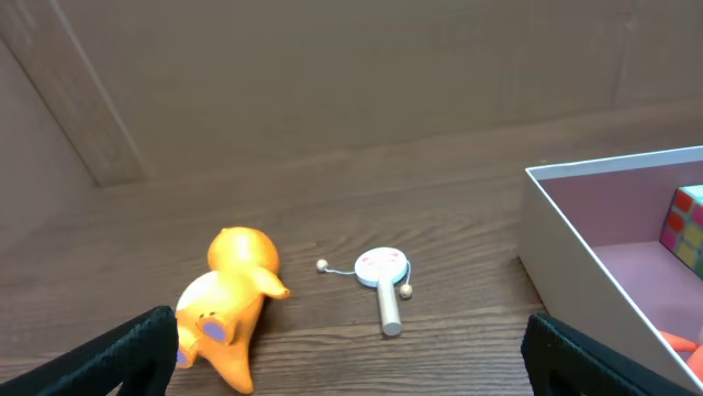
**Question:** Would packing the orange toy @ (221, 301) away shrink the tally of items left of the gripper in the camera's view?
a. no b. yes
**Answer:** b.

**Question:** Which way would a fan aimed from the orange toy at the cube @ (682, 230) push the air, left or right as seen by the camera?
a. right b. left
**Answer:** a.

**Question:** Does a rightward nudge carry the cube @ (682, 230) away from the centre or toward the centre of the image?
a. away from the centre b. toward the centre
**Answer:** a.

